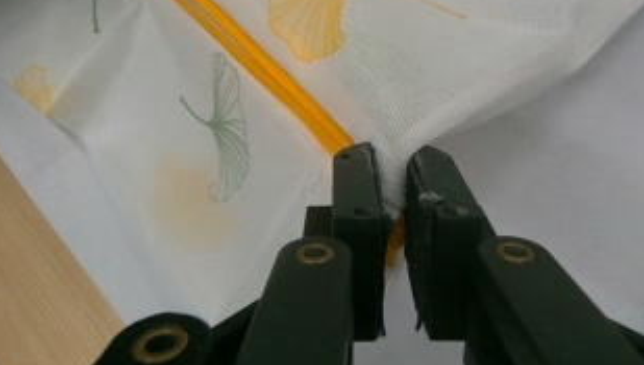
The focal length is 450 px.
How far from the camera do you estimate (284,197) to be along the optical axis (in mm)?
170

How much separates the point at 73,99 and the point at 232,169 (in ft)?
0.352

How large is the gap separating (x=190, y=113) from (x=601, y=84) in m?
0.163

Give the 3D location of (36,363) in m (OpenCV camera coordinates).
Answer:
(-0.130, 0.083, 0.222)

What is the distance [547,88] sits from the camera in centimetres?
14.6

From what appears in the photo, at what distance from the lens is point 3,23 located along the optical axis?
278 millimetres

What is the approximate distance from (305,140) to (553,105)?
8.8cm

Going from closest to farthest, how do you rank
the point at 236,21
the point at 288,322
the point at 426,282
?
the point at 288,322
the point at 426,282
the point at 236,21

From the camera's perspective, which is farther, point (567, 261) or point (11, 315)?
point (11, 315)

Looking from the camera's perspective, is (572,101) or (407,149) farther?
(572,101)

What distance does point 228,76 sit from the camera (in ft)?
0.628

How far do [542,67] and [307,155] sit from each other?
8.4 centimetres

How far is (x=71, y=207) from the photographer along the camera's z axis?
0.219 m

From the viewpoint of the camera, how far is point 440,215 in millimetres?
76

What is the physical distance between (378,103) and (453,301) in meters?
0.065

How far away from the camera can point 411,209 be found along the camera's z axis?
0.310ft

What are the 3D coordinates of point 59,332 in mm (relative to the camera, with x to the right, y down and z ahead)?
(-121, 69, 222)

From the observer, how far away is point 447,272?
7.7 cm

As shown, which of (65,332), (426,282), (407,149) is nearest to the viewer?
(426,282)

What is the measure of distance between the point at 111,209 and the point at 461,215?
0.178 metres

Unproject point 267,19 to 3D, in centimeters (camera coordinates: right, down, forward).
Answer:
(-2.0, -5.9, 16.6)

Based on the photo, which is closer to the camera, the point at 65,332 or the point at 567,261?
the point at 567,261

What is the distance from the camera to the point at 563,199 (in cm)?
14.0
